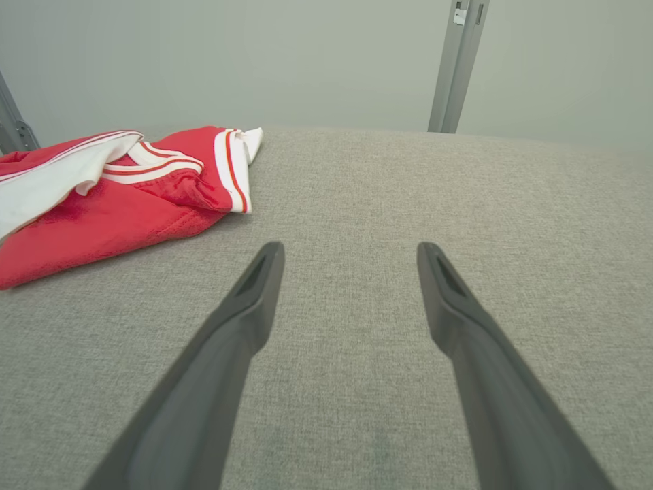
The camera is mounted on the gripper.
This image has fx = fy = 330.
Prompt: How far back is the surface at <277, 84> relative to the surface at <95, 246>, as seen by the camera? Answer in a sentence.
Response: Seen from the camera, the surface at <277, 84> lies further off than the surface at <95, 246> by about 48 centimeters.

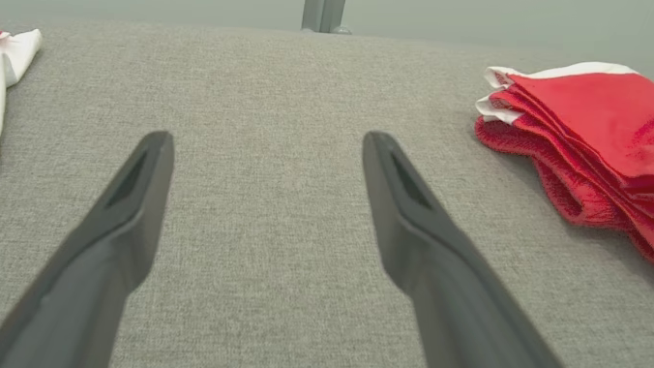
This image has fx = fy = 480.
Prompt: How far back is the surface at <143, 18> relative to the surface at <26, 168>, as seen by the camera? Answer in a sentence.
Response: Seen from the camera, the surface at <143, 18> lies further off than the surface at <26, 168> by about 47 centimeters.

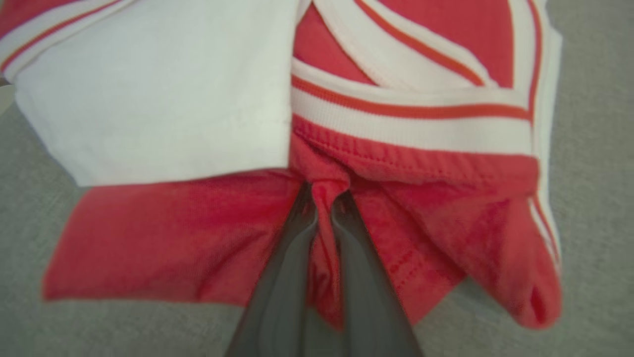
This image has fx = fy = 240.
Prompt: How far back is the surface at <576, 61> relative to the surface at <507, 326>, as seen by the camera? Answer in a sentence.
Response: Seen from the camera, the surface at <576, 61> lies further off than the surface at <507, 326> by about 3 centimeters.

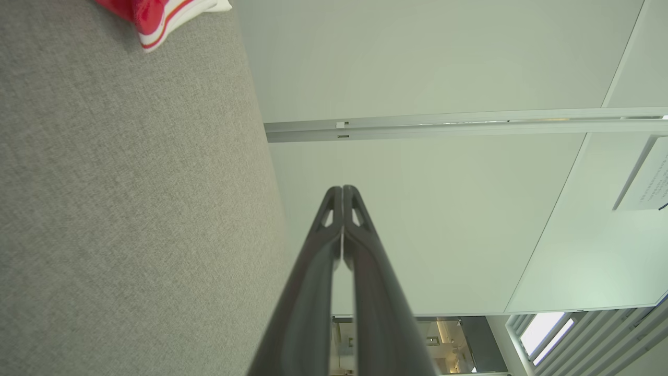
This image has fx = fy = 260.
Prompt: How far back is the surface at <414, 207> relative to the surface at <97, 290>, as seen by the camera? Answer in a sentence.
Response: Seen from the camera, the surface at <414, 207> lies further off than the surface at <97, 290> by about 76 centimeters.

